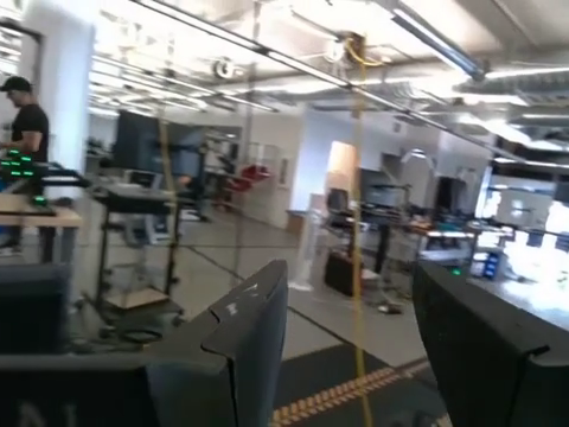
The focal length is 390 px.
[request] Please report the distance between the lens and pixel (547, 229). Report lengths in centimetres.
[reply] Depth: 447.3cm.
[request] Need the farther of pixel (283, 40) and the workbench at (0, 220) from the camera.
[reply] Pixel (283, 40), by depth.
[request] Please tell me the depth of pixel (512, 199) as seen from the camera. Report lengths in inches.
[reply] Around 186.1in.
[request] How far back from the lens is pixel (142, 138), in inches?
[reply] 103.1in.
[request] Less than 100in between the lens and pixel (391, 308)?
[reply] no
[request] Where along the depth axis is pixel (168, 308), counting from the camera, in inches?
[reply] It's 115.8in away.
